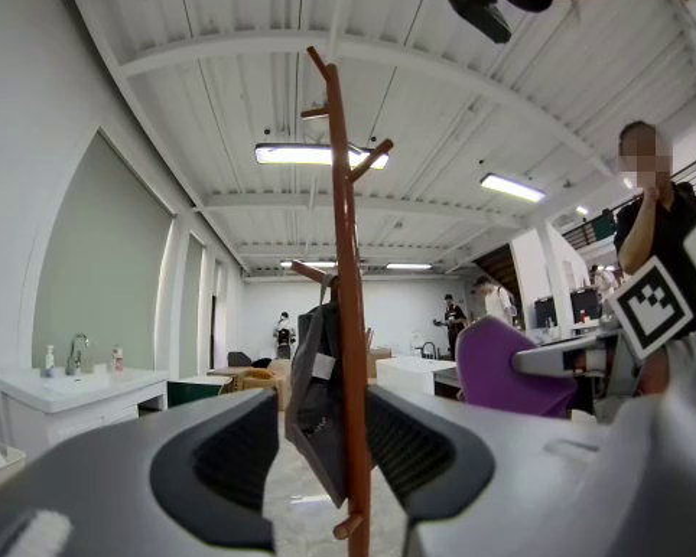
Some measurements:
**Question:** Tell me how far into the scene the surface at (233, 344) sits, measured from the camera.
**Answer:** ~3830 millimeters

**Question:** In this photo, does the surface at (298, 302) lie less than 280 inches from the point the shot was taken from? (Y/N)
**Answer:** Y

